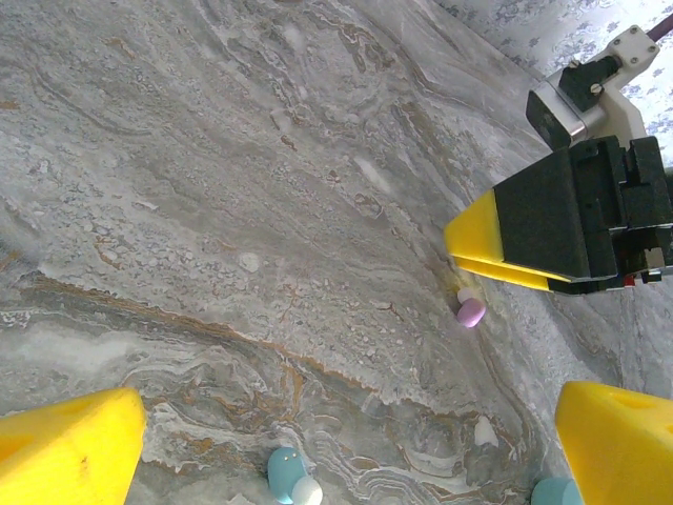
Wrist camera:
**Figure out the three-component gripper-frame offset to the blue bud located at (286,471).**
left: 2.4 cm, down: 8.2 cm, forward: 4.4 cm

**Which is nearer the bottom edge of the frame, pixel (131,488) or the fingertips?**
pixel (131,488)

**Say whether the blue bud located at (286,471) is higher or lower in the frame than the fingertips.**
lower

